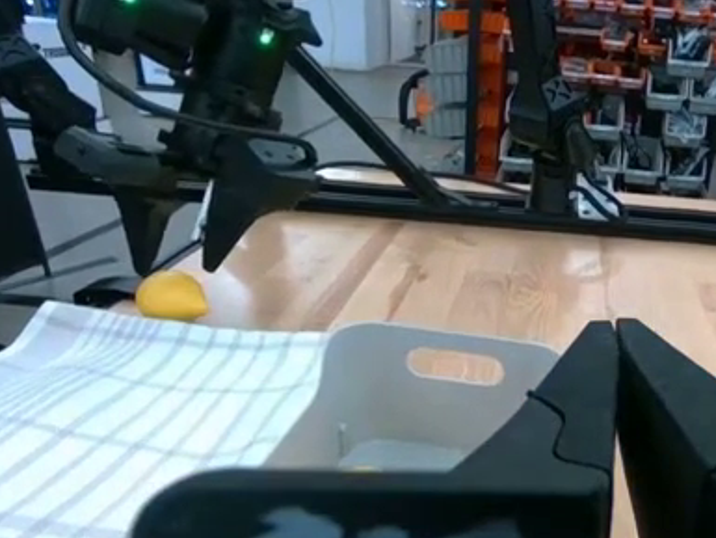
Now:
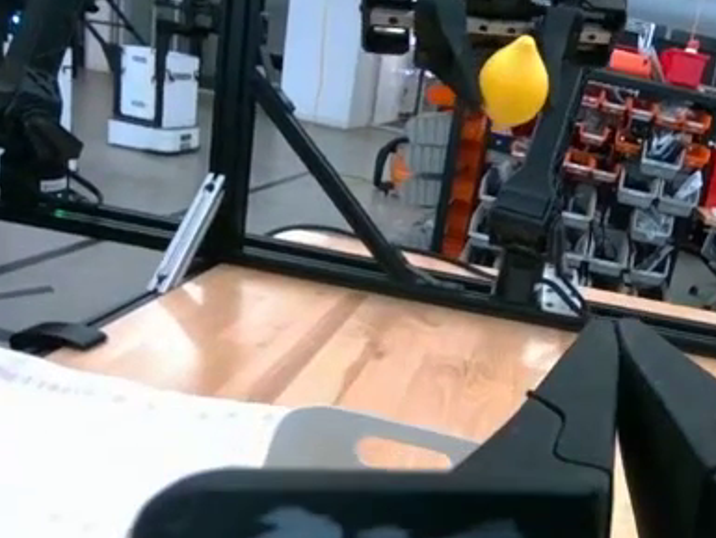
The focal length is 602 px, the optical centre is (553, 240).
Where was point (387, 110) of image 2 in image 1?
[403, 46]
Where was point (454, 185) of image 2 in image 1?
[479, 111]
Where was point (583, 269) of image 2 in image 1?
[618, 181]
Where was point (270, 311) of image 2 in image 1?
[312, 247]
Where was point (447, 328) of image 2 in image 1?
[486, 246]
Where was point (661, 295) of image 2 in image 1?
[700, 195]
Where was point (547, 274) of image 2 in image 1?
[580, 182]
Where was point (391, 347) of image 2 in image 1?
[433, 268]
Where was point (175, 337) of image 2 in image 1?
[224, 280]
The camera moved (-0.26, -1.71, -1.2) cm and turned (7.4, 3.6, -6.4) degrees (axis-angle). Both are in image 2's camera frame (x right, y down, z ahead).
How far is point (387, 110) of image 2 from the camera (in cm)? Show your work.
Same point in image 1: (403, 46)
Lens distortion: small
Without the rotation = (403, 46) rotated by (-7.4, -3.6, 6.4) degrees = (386, 109)
Parallax in x = 386 - 387 = -1 px, too small to triangulate
Estimated depth ~ 516.5 cm
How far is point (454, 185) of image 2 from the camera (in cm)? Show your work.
Same point in image 1: (479, 111)
Lens distortion: small
Without the rotation = (479, 111) rotated by (-7.4, -3.6, 6.4) degrees = (453, 180)
Parallax in y = 180 - 185 = -5 px, too small to triangulate
Estimated depth ~ 264.4 cm
